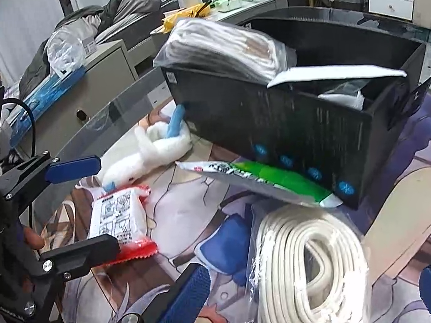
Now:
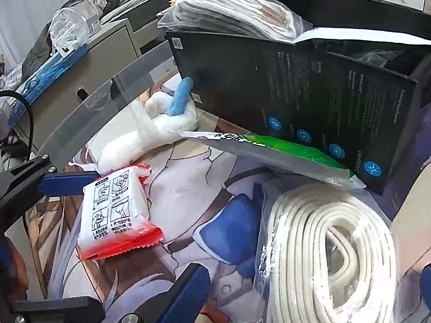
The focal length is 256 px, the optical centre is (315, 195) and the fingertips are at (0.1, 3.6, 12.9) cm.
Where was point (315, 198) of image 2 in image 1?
[295, 217]
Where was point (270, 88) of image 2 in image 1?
[254, 119]
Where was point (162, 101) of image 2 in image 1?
[161, 129]
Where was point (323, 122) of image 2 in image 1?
[302, 148]
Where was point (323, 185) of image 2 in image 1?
[300, 206]
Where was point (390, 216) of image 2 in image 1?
[363, 229]
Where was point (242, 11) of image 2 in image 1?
[228, 46]
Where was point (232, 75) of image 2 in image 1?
[222, 107]
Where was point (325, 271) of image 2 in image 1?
[303, 278]
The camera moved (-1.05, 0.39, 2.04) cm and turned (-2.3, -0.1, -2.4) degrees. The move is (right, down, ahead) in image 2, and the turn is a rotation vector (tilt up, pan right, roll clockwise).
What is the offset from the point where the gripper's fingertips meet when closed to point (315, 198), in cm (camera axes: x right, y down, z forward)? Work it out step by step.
Match in image 1: (295, 217)
Lens distortion: small
Without the rotation = (295, 217) rotated by (2.3, 0.1, 2.4) degrees = (295, 206)
Parallax in x = 295 - 315 = -20 px
Pixels from centre = 295 - 315 = -20 px
Depth = (focal length * move right - pixels from centre * move ahead) / parallax = (256 * (-1.05) - (-20) * 2.04) / (-20) = (-268.8 - (-40.8)) / (-20) = -228 / (-20) = 11.4 cm
Right of the camera = (x - centre x) * depth / focal length = (315 - 315) * 11.4 / 256 = 0.0 cm
Down from the camera = (y - centre y) * depth / focal length = (198 - 195) * 11.4 / 256 = 0.1 cm
Offset = (right, down, depth) - fingertips = (0.0, 0.1, 11.4) - (0.1, 3.6, 12.9) = (-0.1, -3.5, -1.5) cm
Between the fingers? no
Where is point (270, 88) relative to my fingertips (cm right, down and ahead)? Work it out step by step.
Match in image 1: (254, 119)
Lens distortion: too large to triangulate
Estimated depth: about 12.7 cm
Right of the camera: about -2.4 cm
Down from the camera: about -5.8 cm
Offset = (right, down, depth) - fingertips = (-2.4, -5.8, 12.7) - (0.1, 3.6, 12.9) = (-2.5, -9.4, -0.2) cm
Between the fingers? no
